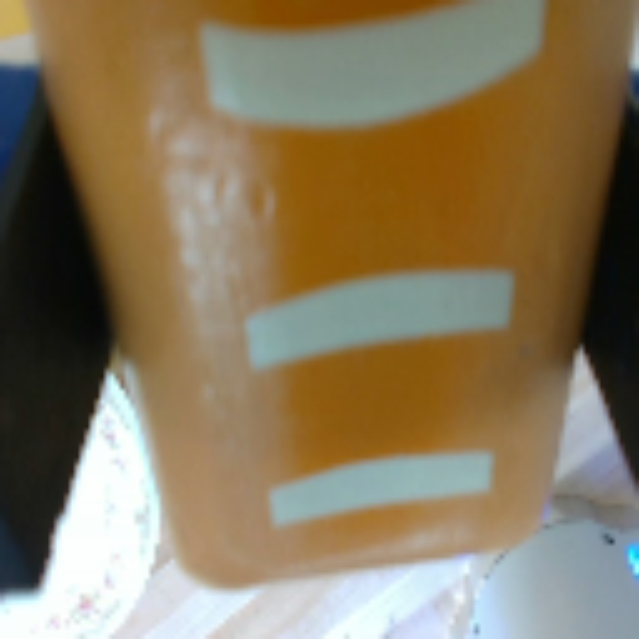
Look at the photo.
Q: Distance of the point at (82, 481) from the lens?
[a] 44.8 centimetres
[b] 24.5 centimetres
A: [a]
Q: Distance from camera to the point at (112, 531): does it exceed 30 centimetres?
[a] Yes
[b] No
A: [a]
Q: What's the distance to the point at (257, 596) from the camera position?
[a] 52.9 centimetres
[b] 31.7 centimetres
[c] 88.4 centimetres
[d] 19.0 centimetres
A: [a]
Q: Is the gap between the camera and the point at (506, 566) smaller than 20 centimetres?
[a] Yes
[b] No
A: [b]
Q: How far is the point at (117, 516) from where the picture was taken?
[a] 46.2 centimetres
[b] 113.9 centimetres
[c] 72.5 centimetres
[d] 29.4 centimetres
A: [a]
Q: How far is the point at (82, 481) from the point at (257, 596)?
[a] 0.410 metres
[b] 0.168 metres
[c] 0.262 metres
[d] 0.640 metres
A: [b]
